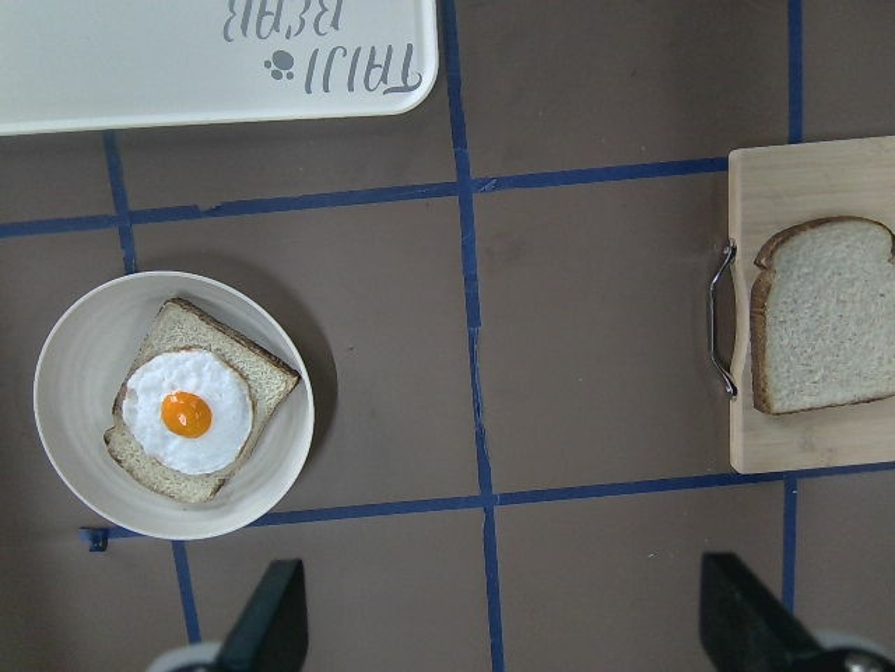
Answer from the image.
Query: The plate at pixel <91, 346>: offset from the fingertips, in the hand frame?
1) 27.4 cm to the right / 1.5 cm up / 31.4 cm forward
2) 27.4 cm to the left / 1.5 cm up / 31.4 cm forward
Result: 2) 27.4 cm to the left / 1.5 cm up / 31.4 cm forward
